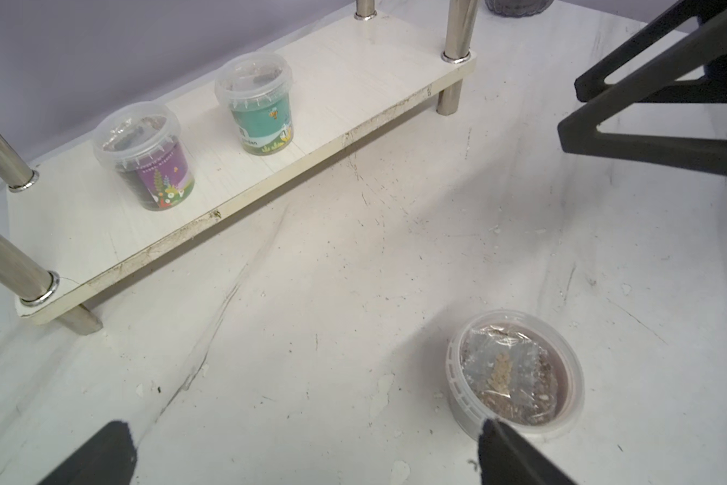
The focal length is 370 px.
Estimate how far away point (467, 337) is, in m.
0.222
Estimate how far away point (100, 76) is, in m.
0.558
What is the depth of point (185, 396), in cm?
29.2
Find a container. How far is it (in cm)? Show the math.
Location: (255, 78)
Endpoints: (223, 104), (289, 103)
Size in the image = sqrt((289 - 223)^2 + (104 - 103)^2) = 66 px
True size: about 5.7 cm
Distance from the camera = focal length * true size / size in the image = 370 * 5.7 / 66 = 32.0 cm
